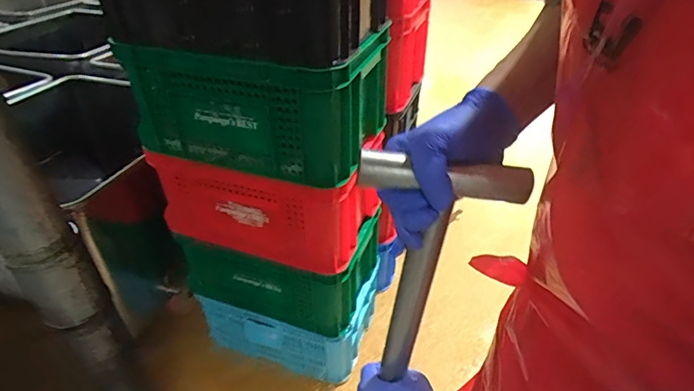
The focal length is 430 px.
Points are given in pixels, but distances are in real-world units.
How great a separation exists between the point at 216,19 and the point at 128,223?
0.708 meters

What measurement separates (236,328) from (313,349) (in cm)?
24.9

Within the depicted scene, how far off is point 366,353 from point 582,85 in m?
1.310

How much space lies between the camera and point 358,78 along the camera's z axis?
82.4 centimetres

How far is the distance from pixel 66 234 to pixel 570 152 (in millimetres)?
880

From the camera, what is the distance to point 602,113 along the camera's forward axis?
0.677 ft

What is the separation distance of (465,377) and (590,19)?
1.368 meters

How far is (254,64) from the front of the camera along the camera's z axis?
2.530ft

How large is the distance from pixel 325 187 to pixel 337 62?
0.254 metres

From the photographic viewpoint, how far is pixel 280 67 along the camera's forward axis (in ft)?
2.443

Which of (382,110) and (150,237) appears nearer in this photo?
(382,110)

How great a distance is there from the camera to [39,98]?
1.553 m

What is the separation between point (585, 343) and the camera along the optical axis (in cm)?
33.0

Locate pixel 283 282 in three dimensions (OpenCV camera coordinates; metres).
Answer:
(-0.171, 0.235, 1.155)

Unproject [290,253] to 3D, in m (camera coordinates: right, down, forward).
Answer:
(-0.137, 0.143, 1.050)

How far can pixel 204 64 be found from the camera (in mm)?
825

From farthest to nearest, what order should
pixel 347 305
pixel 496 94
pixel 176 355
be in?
1. pixel 176 355
2. pixel 347 305
3. pixel 496 94

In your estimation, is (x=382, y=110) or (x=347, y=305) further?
(x=347, y=305)

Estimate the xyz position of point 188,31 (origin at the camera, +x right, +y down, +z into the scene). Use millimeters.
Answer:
(-285, -294, 769)

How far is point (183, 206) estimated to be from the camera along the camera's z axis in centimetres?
109.8

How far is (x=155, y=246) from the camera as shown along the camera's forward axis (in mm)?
1283

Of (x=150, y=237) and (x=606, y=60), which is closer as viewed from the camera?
(x=606, y=60)

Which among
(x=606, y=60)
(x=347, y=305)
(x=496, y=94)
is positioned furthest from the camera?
(x=347, y=305)
